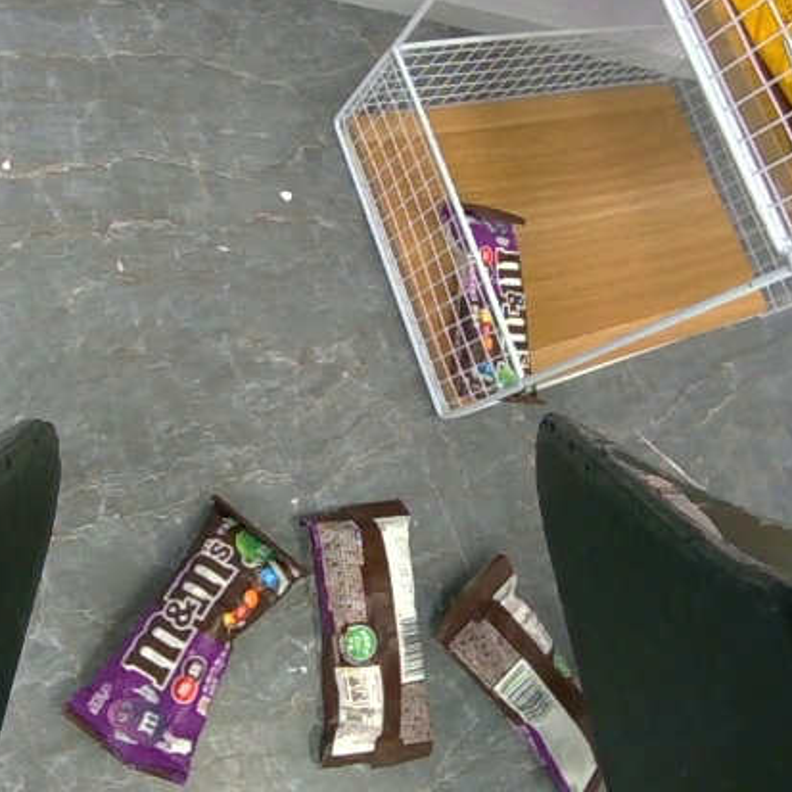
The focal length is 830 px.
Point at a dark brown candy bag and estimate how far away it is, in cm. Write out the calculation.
Location: (372, 675)
Opposite edges: (322, 637), (418, 631)
Size in pixels = √((418 − 322)² + (637 − 631)²) = 96 px
Physical size ≈ 5.0 cm
Distance from the camera = focal length × physical size ÷ size in pixels = 830 × 5.0 ÷ 96 = 43.2 cm
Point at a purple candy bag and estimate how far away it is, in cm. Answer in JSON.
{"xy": [140, 704], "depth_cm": 36.2}
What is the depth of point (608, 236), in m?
0.57
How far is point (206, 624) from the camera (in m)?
0.38
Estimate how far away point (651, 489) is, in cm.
10.5
